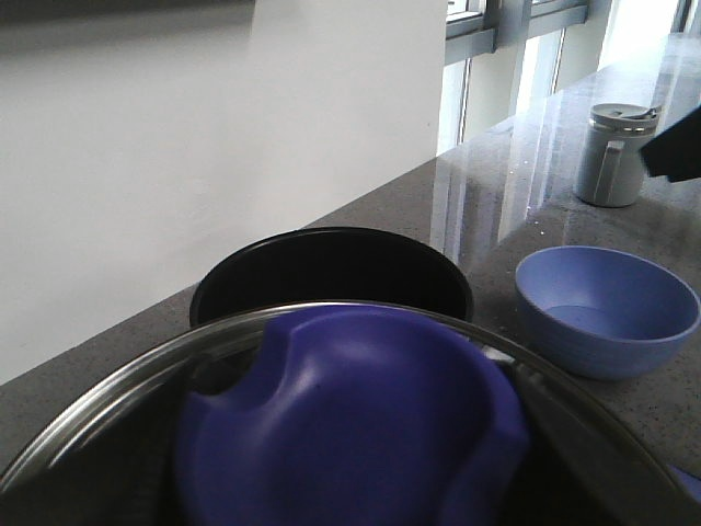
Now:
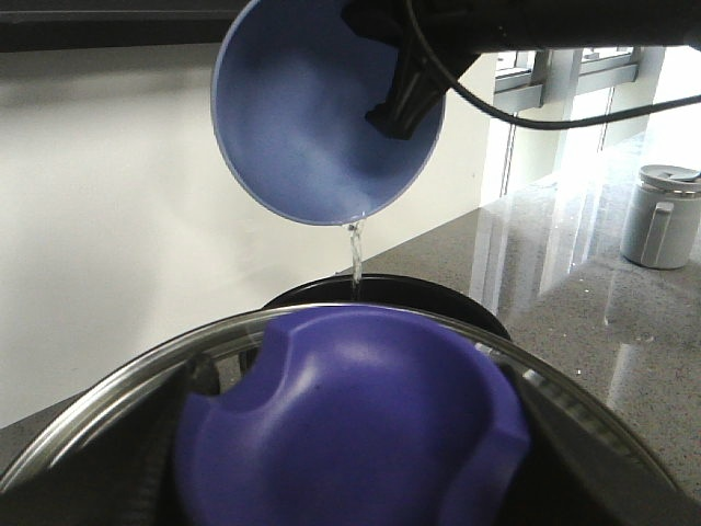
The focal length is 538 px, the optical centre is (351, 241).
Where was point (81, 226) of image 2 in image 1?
[13, 195]
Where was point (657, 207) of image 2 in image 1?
[608, 146]
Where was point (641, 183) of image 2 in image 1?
[593, 123]
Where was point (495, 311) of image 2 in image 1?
[455, 259]
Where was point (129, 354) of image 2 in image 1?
[81, 326]
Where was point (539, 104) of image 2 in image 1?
[492, 49]
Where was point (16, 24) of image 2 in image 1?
out of view
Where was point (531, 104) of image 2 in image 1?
[484, 50]
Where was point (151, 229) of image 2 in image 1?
[92, 195]
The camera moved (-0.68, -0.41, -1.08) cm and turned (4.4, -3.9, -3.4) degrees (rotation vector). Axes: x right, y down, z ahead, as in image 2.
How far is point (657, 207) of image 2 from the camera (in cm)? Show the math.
In image 1: (608, 146)
Lens distortion: small
Without the rotation = (608, 146) rotated by (-4.4, 3.9, 3.4) degrees = (656, 202)
Parallax in y = 202 - 207 = -5 px, too small to triangulate
Depth by eye: about 70.0 cm
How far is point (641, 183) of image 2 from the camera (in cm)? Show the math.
In image 1: (593, 123)
Lens distortion: small
Without the rotation = (593, 123) rotated by (-4.4, 3.9, 3.4) degrees = (641, 178)
Parallax in y = 178 - 183 = -5 px, too small to triangulate
Depth by eye: about 73.2 cm
